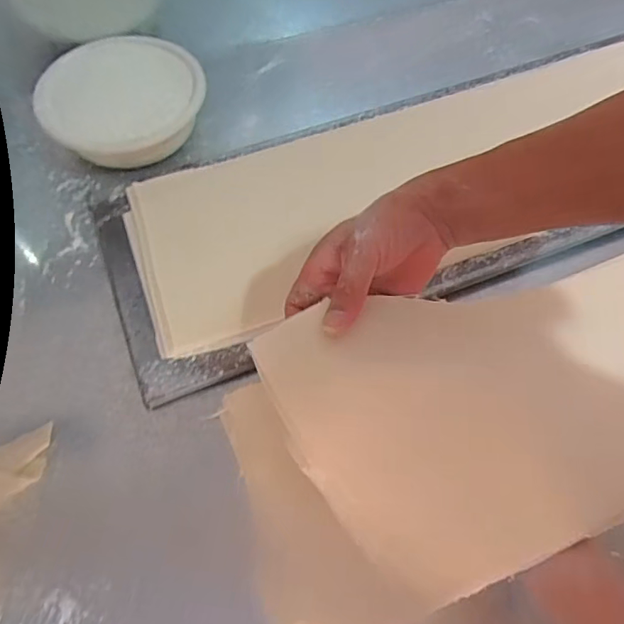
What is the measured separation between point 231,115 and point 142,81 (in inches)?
4.50

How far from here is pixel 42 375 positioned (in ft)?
1.66

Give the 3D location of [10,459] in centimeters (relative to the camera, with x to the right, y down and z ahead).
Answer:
(-27.0, 13.2, 45.8)

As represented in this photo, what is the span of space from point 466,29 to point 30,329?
2.553 ft

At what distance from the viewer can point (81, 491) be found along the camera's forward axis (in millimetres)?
451

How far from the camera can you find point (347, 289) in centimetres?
36.8

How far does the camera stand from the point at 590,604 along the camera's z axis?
0.893ft

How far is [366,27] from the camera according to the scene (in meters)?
0.78

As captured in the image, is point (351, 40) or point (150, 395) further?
point (351, 40)

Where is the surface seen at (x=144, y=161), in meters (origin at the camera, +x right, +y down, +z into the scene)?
(-0.198, -0.178, 0.606)

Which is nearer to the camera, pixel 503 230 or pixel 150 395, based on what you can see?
pixel 503 230

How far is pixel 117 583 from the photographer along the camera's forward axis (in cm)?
42.5

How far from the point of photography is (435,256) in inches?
16.11

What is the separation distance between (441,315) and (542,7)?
2.397 feet

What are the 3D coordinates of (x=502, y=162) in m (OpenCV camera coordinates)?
(0.138, -0.108, 0.371)

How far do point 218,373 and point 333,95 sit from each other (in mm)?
458

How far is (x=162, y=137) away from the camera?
57.7 centimetres

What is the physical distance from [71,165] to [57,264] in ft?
0.48

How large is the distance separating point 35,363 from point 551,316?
507 millimetres

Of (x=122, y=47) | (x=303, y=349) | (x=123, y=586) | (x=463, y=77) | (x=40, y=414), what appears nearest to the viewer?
(x=303, y=349)

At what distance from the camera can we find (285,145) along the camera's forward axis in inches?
24.51

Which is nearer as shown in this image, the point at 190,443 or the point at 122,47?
the point at 190,443

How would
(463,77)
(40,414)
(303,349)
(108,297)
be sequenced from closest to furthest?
(303,349)
(40,414)
(108,297)
(463,77)
